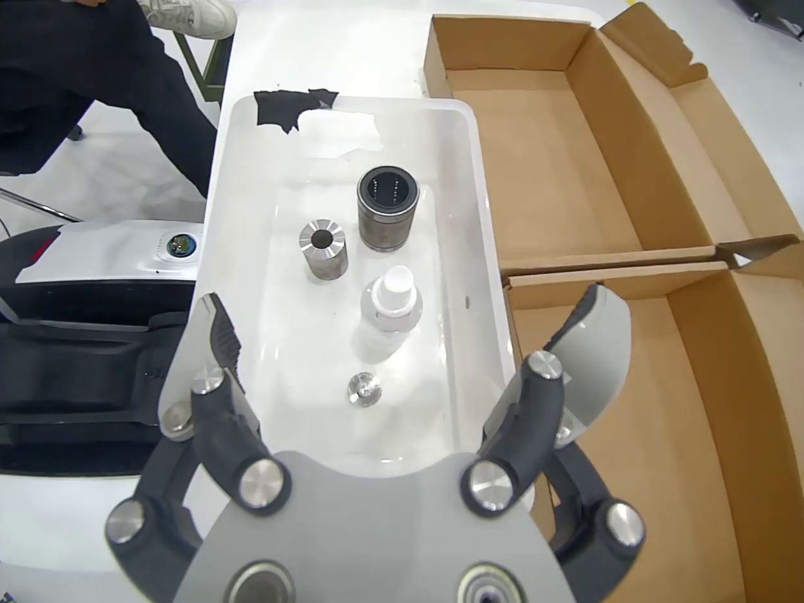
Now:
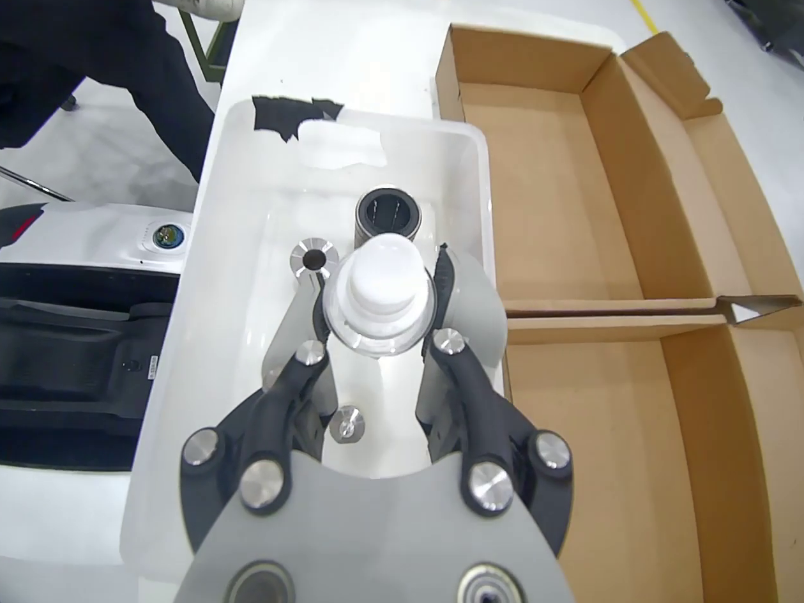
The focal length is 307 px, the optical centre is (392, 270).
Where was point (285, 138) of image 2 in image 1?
[286, 130]
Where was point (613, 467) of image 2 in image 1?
[630, 421]
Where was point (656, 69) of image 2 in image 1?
[637, 40]
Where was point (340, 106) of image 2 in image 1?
[335, 94]
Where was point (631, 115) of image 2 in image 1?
[615, 83]
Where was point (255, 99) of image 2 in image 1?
[256, 94]
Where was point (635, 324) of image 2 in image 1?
[635, 274]
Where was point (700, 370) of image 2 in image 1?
[708, 319]
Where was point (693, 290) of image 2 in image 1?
[692, 241]
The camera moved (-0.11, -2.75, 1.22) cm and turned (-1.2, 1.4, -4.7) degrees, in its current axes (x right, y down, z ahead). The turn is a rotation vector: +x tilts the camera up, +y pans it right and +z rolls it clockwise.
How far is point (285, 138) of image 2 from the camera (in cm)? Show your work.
Match in image 1: (286, 130)
Lens distortion: small
Without the rotation = (286, 130) rotated by (1.2, -1.4, 4.7) degrees = (289, 112)
Disparity in y = 112 − 138 = -26 px
Pixels from centre = 112 − 270 = -158 px
Depth = (focal length × move down − pixels from centre × move ahead) ÷ disparity = (307 × (-2.75) − (-158) × 1.22) ÷ (-26) = (-844.25 − (-192.76)) ÷ (-26) = -651.49 ÷ (-26) = 25.1 cm
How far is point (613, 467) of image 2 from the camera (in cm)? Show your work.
Match in image 1: (630, 421)
Lens distortion: too large to triangulate
Depth by eye ≈ 25.2 cm
